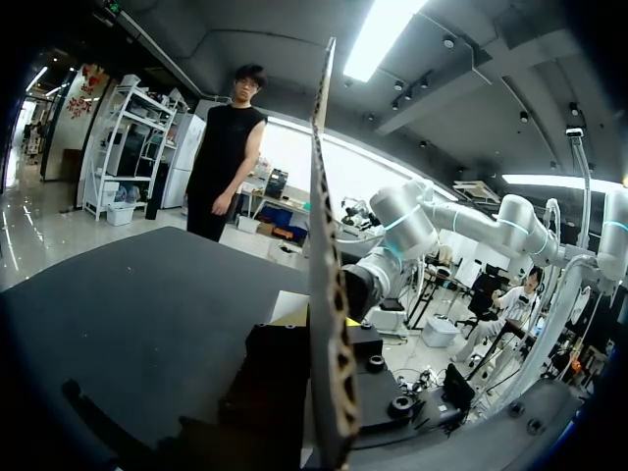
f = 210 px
Range to the spot at pixel (x=408, y=353) in meters? Reply in plain English. Along the camera's viewing axis, the spot at pixel (x=408, y=353) is 1.57 meters out.
Compute the depth of the spot at pixel (x=394, y=334) in camera coordinates. Report lengths in meters. Reply in plain English. The camera sees the spot at pixel (x=394, y=334) at a depth of 1.78 meters.
How far is the spot at pixel (x=177, y=344) from where the picture was taken in meters? Reply in plain English. The spot at pixel (x=177, y=344) has a depth from the camera of 0.22 meters.
The spot at pixel (x=383, y=329) vs the spot at pixel (x=174, y=120), which is nearer the lens? Reply in plain English. Of the two, the spot at pixel (x=383, y=329) and the spot at pixel (x=174, y=120), the one nearest the camera is the spot at pixel (x=383, y=329).
